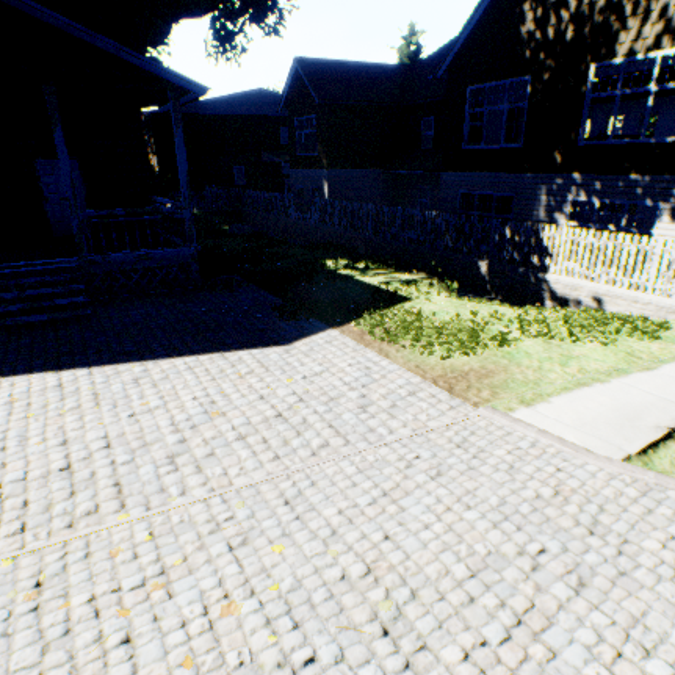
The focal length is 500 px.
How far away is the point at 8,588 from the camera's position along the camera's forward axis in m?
3.67

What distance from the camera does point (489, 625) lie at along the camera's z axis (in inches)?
132

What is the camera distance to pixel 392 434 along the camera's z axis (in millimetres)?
5942

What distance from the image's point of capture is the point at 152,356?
849 cm

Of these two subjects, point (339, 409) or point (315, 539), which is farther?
point (339, 409)

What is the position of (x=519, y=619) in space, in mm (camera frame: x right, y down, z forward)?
(1276, 1992, 3399)

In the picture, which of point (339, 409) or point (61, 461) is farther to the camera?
point (339, 409)

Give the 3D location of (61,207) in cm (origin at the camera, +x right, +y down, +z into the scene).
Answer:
(-840, -388, 1542)

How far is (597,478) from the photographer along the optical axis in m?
4.99

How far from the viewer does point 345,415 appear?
21.0 ft

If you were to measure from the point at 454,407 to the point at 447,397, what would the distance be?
34 centimetres

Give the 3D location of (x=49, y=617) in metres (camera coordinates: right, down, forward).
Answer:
(-2.08, 2.02, 3.39)

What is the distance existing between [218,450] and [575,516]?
371 centimetres

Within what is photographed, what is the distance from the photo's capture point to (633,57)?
46.1ft

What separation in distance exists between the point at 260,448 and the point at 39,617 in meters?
2.69

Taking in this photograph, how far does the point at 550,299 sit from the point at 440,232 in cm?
511

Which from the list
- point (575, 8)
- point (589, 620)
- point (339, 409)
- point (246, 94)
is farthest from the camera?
point (246, 94)

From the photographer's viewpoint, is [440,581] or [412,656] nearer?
[412,656]

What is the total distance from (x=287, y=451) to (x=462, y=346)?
4.26m

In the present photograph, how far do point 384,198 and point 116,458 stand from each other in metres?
28.3

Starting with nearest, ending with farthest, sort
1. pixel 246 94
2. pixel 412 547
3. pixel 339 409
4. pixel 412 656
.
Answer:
pixel 412 656 → pixel 412 547 → pixel 339 409 → pixel 246 94

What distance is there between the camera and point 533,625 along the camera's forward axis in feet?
11.0

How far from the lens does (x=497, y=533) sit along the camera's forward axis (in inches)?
166
